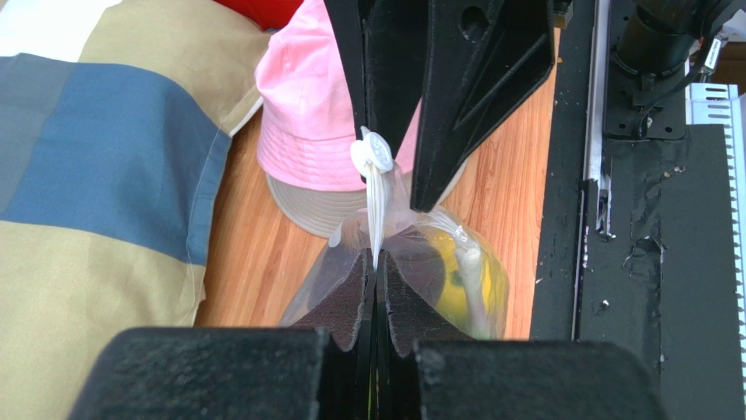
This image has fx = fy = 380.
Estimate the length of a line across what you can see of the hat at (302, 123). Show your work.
True size ≈ 21.3 cm
Edges: (286, 25), (321, 235)
Size in the image = √((321 − 286)² + (235 − 25)²) = 213 px
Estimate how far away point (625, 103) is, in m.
0.39
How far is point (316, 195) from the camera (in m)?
0.38
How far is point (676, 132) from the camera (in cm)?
36.3
